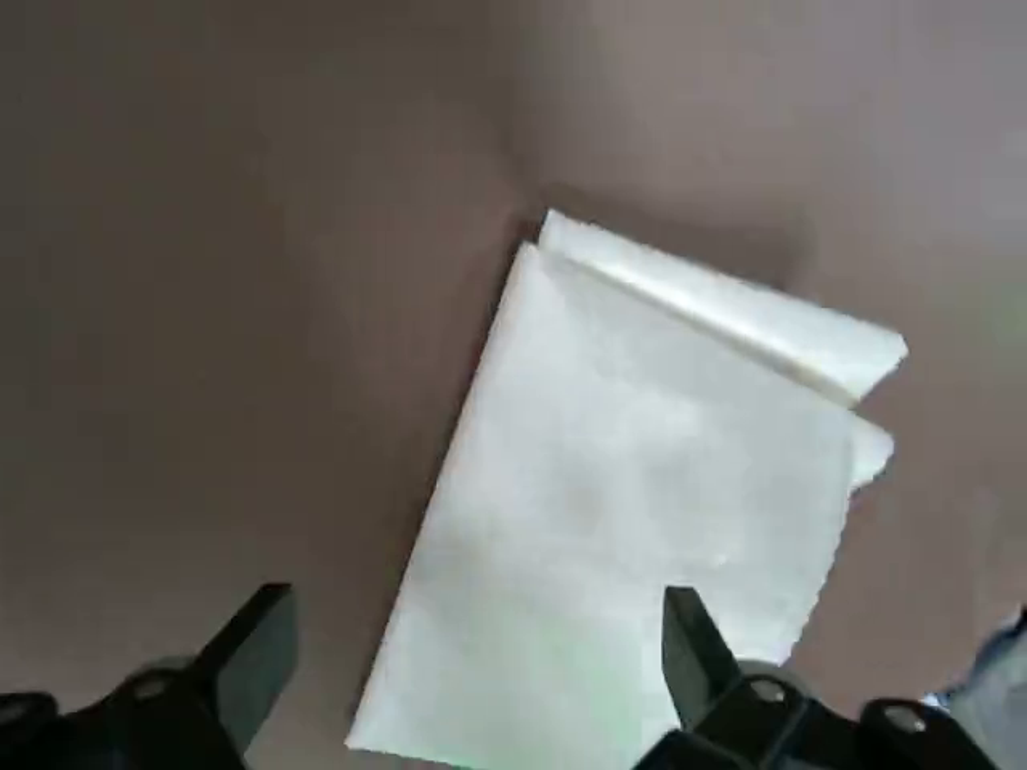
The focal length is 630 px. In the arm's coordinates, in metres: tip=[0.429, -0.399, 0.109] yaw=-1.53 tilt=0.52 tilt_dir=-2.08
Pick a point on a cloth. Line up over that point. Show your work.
Cloth: pixel (658, 432)
Where the gripper would land: (378, 428)
Gap right in the picture ≈ 0.102 m
Gap up in the picture ≈ -0.003 m
Picture right, in the arm's axes = (cos(yaw), sin(yaw)) = (cos(-1.53), sin(-1.53)) = (0.041, -0.999)
Picture up, in the arm's axes = (-sin(yaw), cos(yaw)) = (0.999, 0.041)
Move = gap right · picture right + gap up · picture up = 0.102 · (0.041, -0.999) + (-0.003) · (0.999, 0.041) = (0.001, -0.102) m
Goal = tip + move = (0.429, -0.399) + (0.001, -0.102) = (0.430, -0.501) m
Distance to move = √(0.001² + (-0.102)²) = 0.102 m
Lined up to begin with (within 0.02 m)? 0.102 ≥ 0.02, so no
